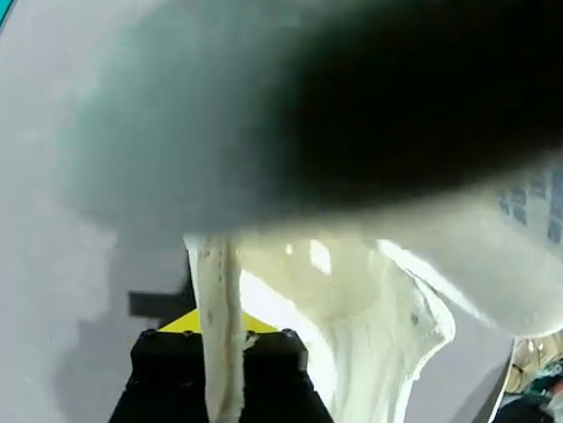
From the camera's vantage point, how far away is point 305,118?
179 millimetres

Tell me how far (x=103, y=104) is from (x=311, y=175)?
0.154 metres

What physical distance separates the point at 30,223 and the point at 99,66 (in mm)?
129

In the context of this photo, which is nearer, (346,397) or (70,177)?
(70,177)

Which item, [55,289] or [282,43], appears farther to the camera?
[282,43]

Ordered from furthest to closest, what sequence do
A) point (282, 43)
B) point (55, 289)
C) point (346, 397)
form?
point (282, 43) > point (346, 397) > point (55, 289)

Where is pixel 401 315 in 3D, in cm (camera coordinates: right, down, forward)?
(9.5, 7.8, 18.1)

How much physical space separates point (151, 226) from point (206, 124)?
7.4 cm

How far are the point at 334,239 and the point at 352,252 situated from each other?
0.051 feet

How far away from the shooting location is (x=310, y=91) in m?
0.183

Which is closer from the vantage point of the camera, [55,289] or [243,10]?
[55,289]

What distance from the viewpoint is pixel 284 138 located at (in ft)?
0.569

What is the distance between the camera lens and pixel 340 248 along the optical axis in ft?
0.557

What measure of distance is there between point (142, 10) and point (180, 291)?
22.9 cm

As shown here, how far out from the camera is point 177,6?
16.6cm

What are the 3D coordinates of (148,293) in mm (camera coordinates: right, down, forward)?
(-79, 50, 143)

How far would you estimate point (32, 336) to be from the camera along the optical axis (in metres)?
0.114

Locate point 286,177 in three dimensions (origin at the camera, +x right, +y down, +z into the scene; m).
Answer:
(0.003, -0.021, 0.172)

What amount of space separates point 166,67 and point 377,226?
187 mm

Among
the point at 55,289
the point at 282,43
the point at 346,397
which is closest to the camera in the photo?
the point at 55,289

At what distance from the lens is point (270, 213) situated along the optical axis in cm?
16.5

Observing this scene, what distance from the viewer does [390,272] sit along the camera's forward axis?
179mm

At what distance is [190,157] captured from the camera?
0.157 m
